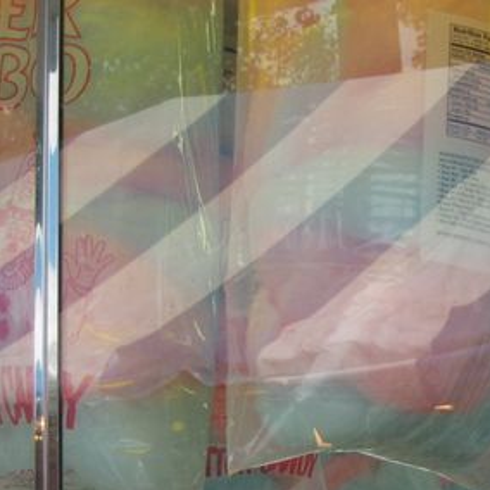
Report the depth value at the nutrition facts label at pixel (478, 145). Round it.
101 centimetres

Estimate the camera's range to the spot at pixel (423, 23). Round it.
101 centimetres

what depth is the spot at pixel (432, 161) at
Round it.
99 centimetres

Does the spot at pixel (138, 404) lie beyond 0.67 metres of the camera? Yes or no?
Yes

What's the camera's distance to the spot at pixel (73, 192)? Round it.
109 centimetres

